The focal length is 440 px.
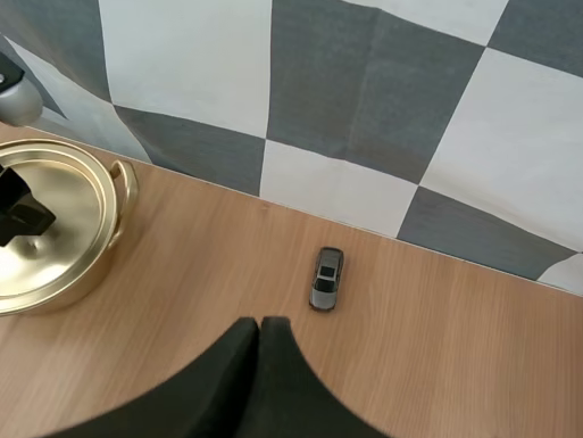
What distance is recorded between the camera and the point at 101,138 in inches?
20.00

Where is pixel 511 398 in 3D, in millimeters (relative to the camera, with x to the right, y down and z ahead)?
(207, 169, 403)

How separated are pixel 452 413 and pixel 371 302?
0.125 metres

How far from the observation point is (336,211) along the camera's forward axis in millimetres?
473

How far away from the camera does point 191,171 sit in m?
0.494

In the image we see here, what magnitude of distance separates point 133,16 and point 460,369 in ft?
1.420

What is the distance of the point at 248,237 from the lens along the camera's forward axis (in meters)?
0.469

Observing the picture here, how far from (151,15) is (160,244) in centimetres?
21.7

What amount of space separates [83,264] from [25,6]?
0.798 feet

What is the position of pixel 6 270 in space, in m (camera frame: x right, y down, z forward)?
(-0.236, 0.042, 0.373)

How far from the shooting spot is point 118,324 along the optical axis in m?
0.421

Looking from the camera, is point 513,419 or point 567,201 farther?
point 513,419

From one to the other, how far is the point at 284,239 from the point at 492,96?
24.8 centimetres

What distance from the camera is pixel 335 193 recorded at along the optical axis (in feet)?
1.503

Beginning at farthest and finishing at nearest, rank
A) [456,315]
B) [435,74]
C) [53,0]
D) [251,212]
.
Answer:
[251,212] → [456,315] → [53,0] → [435,74]

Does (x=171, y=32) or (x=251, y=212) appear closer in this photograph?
(x=171, y=32)

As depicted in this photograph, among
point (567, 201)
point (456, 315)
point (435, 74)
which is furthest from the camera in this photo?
point (456, 315)

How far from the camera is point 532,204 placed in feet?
1.207

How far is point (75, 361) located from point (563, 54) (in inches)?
17.89

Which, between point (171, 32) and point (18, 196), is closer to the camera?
point (18, 196)

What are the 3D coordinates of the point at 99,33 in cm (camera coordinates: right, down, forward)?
(-17.2, -16.6, 39.8)

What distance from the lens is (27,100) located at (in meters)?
0.270

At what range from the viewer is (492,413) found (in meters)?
0.397
